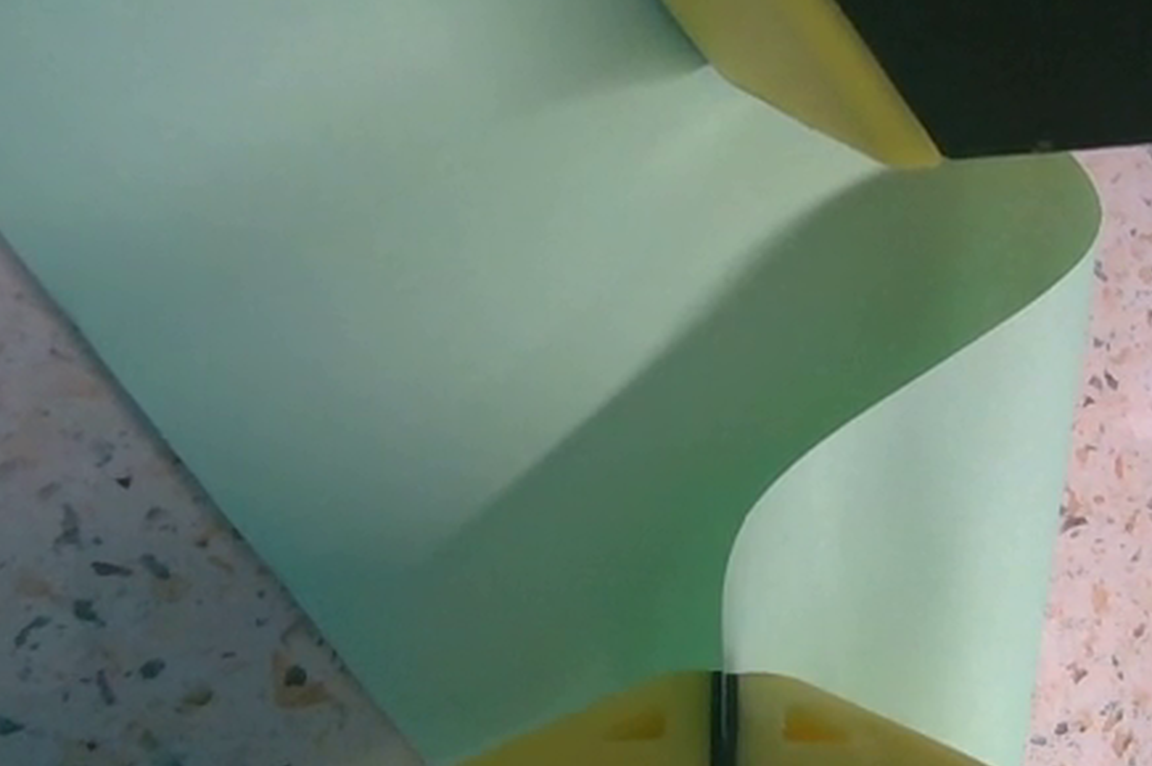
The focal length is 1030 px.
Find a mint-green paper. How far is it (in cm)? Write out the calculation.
Pixel: (521, 328)
Edges: (11, 244), (1089, 244)
Size in pixels = 1089 - 11 = 1078 px
True size ≈ 11.3 cm
Depth = focal length · true size / size in pixels = 1030 · 11.3 / 1078 = 10.8 cm
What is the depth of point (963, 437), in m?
0.118
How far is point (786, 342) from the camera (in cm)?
11.5
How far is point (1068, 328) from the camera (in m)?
0.127
